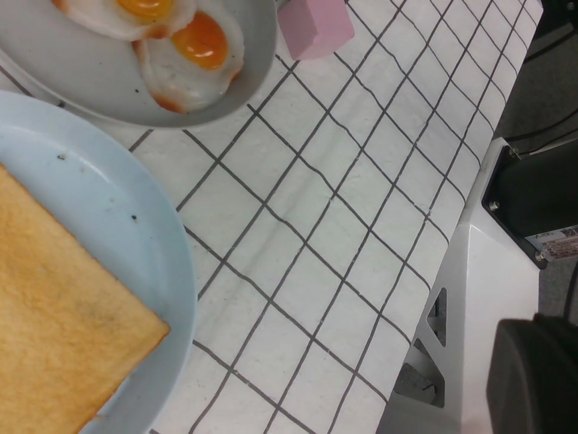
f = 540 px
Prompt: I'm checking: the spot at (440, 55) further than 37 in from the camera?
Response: no

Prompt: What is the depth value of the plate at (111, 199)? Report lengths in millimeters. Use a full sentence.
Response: In this image, the depth of the plate at (111, 199) is roughly 296 mm.

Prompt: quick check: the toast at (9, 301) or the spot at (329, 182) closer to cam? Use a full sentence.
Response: Comparing the toast at (9, 301) and the spot at (329, 182), the smaller distance from the camera belongs to the toast at (9, 301).

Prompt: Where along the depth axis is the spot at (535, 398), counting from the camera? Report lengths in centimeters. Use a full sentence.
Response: Relative to the camera, the spot at (535, 398) sits at a depth of 8.1 cm.

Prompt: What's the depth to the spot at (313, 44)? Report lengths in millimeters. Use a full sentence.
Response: Seen from the camera, the spot at (313, 44) lies at a depth of 379 mm.

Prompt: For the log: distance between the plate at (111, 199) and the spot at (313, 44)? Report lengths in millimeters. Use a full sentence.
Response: As the crow flies, the plate at (111, 199) to the spot at (313, 44) is 178 mm.

